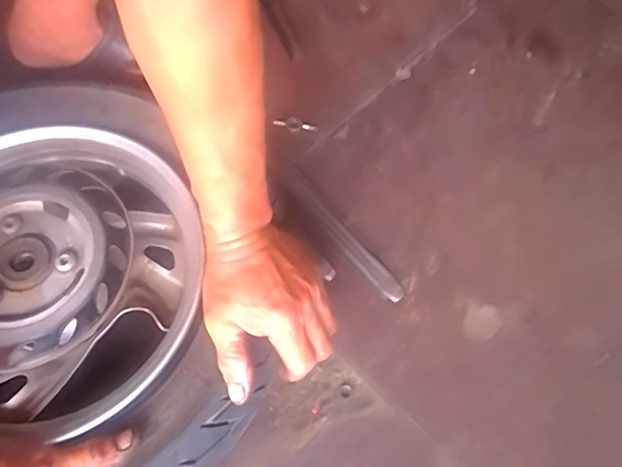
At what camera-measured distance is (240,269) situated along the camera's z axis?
0.349 meters

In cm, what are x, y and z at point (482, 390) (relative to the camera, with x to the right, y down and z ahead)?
(14.8, 13.5, 41.3)

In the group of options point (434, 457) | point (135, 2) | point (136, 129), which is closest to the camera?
point (135, 2)

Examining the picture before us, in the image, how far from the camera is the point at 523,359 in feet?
1.404

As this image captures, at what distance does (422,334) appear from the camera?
1.447 ft

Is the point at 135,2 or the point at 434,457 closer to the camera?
the point at 135,2

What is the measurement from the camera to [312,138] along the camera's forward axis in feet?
1.758

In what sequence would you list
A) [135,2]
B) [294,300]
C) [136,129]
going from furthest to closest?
1. [136,129]
2. [294,300]
3. [135,2]

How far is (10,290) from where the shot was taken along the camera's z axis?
36.0 cm

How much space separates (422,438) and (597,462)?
13.8 centimetres

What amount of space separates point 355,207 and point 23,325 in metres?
0.304

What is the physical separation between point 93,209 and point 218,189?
0.128 meters

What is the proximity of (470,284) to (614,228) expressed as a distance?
17.3 centimetres

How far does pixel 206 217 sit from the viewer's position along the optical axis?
343 millimetres

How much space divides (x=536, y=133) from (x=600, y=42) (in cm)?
17.4

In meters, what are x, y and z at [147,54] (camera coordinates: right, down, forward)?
(-0.092, -0.100, 0.269)

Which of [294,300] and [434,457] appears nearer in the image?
[294,300]

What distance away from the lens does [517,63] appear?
584 mm

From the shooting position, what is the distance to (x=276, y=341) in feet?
1.132

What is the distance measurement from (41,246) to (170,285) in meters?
0.107

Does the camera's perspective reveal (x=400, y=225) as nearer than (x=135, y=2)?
No

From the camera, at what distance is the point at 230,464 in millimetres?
388

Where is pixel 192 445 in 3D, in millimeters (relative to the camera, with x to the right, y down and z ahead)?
(-85, 152, 345)
